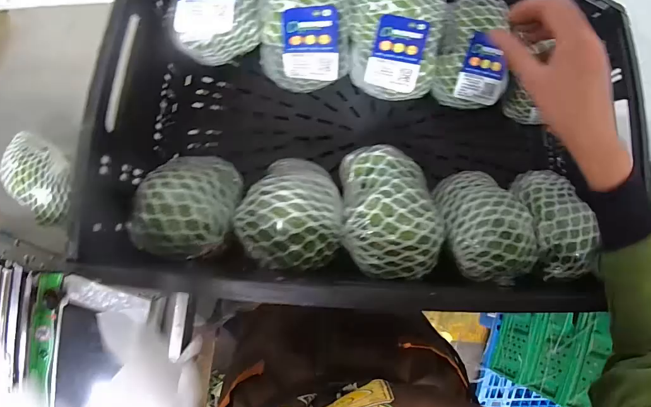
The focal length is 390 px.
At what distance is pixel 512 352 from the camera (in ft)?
3.766

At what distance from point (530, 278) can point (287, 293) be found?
0.977 feet

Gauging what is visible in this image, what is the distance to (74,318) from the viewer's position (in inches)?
18.28

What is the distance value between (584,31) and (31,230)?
0.818m

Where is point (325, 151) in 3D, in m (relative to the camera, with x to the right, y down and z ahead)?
(0.000, -0.071, 0.527)

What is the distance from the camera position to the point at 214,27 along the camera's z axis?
1.240ft

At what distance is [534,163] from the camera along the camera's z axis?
55.8 centimetres

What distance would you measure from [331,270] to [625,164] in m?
0.304

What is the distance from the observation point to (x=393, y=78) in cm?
44.6

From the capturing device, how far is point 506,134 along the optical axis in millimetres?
555

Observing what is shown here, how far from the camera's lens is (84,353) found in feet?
1.494

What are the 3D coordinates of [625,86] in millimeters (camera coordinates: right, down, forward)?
(383, -158, 367)

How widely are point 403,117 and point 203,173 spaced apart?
0.304 meters

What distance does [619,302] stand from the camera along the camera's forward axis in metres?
0.257

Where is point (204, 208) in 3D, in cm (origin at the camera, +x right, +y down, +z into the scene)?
(-11.3, 0.3, 34.9)

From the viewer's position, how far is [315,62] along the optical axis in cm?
42.9
